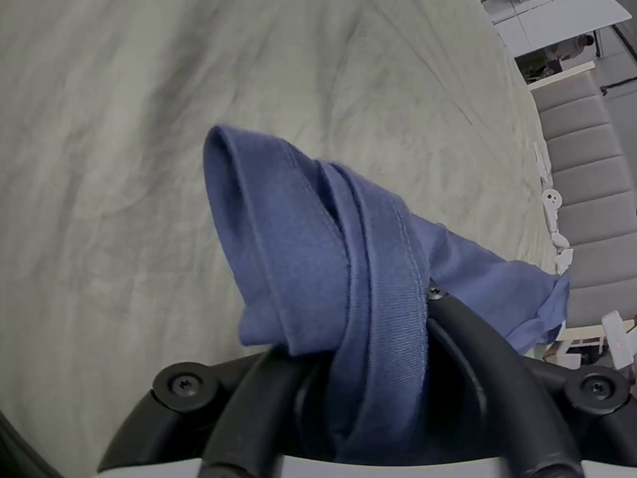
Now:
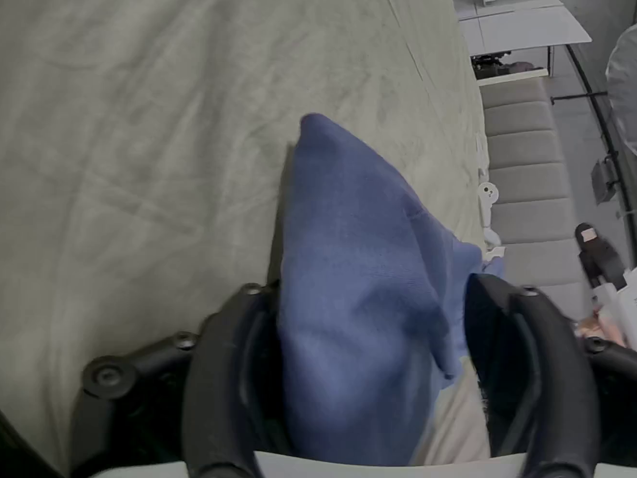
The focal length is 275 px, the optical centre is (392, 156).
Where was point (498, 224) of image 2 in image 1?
[566, 226]
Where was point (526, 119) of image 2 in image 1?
[580, 116]
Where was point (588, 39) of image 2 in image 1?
[628, 16]
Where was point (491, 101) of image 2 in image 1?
[545, 103]
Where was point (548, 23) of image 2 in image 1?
[586, 7]
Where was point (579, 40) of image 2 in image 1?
[620, 19]
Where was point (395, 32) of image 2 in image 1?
[444, 99]
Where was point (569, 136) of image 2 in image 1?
[630, 118]
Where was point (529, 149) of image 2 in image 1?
[588, 147]
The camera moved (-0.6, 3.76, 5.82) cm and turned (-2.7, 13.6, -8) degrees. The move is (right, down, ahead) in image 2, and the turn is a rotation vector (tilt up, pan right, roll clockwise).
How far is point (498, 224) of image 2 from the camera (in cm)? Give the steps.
Same point in image 1: (566, 226)
Lens distortion: too large to triangulate
Depth by eye ~ 97.7 cm
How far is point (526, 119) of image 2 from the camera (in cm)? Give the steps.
Same point in image 1: (580, 116)
Lens distortion: too large to triangulate
Depth by eye ~ 112.1 cm
